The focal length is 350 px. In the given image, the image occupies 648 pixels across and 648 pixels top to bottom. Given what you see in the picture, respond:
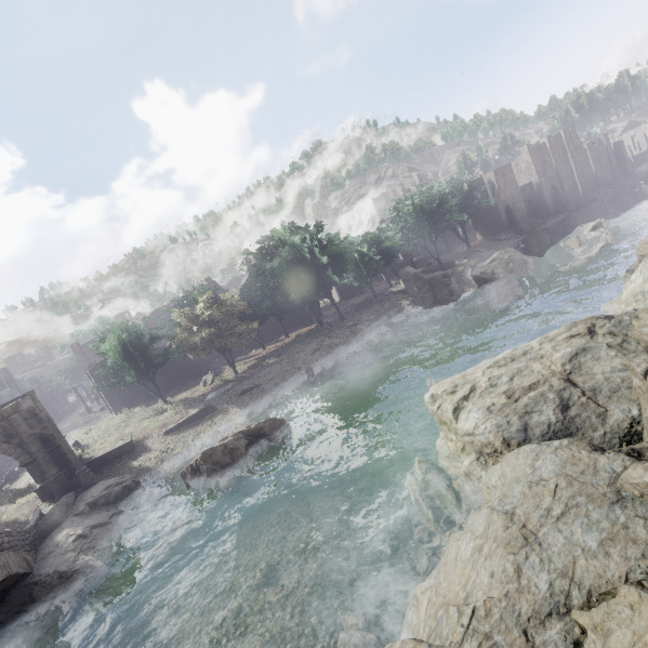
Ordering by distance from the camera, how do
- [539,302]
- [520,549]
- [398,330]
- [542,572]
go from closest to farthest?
[542,572] → [520,549] → [539,302] → [398,330]

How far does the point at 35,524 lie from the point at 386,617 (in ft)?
56.3

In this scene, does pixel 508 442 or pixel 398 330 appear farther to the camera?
pixel 398 330

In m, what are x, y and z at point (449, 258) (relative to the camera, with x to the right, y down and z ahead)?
(19.82, -10.44, 54.62)

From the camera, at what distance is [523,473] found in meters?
7.99

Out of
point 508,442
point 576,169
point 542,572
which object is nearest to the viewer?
point 542,572

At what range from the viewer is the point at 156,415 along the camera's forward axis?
98.9 ft

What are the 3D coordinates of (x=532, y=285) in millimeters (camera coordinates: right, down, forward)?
(18388, -3436, 30461)

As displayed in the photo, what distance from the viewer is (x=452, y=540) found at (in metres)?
8.13

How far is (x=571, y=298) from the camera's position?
24666mm

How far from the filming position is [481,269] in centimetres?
3393

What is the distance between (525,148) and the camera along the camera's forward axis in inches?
2285

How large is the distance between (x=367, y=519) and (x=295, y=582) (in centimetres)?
320

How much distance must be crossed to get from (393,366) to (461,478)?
14728 mm

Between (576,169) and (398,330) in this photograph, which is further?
(576,169)

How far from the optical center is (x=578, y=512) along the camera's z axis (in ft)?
21.0

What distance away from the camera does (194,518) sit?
16.8 m

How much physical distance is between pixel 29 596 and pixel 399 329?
1120 inches

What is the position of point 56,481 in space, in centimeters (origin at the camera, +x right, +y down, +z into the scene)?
(-1656, 978, 2156)

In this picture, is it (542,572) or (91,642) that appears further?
(91,642)

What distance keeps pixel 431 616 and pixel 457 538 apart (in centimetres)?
183

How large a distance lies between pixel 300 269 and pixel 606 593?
34.2 metres

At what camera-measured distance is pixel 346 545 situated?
1160 cm
